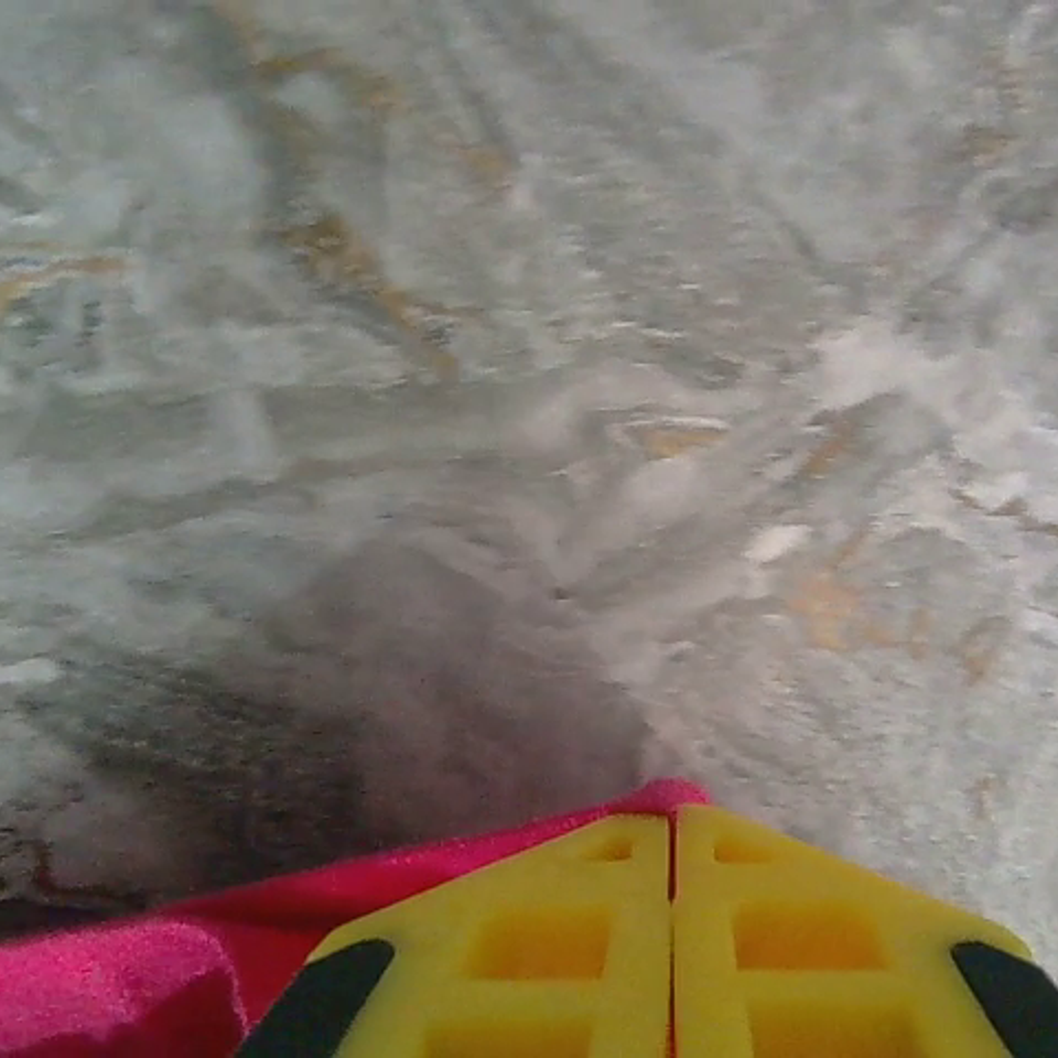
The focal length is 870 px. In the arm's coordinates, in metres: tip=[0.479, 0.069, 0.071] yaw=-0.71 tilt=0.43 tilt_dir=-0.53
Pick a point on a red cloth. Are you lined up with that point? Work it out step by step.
Red cloth: at (76, 981)
Where the gripper would land: (534, 644)
Error right in the picture ≈ -0.066 m
Error up in the picture ≈ -0.025 m
Picture right, in the arm's axes = (cos(yaw), sin(yaw)) = (cos(-0.71), sin(-0.71)) = (0.758, -0.652)
Picture up, in the arm's axes = (-sin(yaw), cos(yaw)) = (0.652, 0.758)
Move = error right × picture right + error up × picture up = -0.066 × (0.758, -0.652) + (-0.025) × (0.652, 0.758) = (-0.066, 0.024) m
Target = tip + move = (0.479, 0.069) + (-0.066, 0.024) = (0.413, 0.093) m
Length of the move = √((-0.066)² + 0.024²) = 0.070 m
Lined up (within 0.02 m)? 0.070 ≥ 0.02, so no
